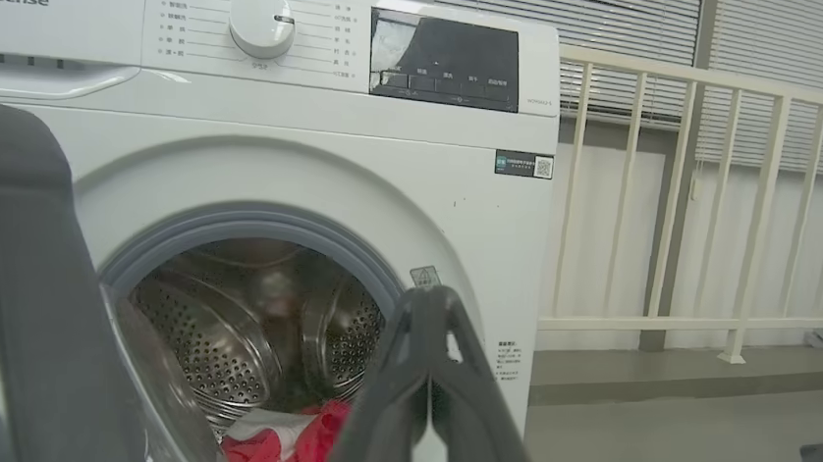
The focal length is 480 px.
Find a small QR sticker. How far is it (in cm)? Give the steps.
Pixel: (522, 163)
Edge pixels: (495, 161), (552, 167)
Size in pixels = sqrt((552 - 495)**2 + (167 - 161)**2) = 57 px
True size ~ 6.2 cm
Distance from the camera = focal length * true size / size in pixels = 480 * 6.2 / 57 = 52.2 cm
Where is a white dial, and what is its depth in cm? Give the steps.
Pixel: (260, 25)
Edge pixels: (228, 25), (294, 25)
Size in pixels = 294 - 228 = 66 px
True size ~ 5.4 cm
Distance from the camera = focal length * true size / size in pixels = 480 * 5.4 / 66 = 39.3 cm
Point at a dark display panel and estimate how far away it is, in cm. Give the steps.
Pixel: (443, 60)
Edge pixels: (372, 50), (519, 69)
Size in pixels = sqrt((519 - 372)**2 + (69 - 50)**2) = 148 px
True size ~ 14.6 cm
Distance from the camera = focal length * true size / size in pixels = 480 * 14.6 / 148 = 47.4 cm
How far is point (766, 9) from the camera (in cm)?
163.0
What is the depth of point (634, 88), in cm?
155.3
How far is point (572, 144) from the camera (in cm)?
159.0
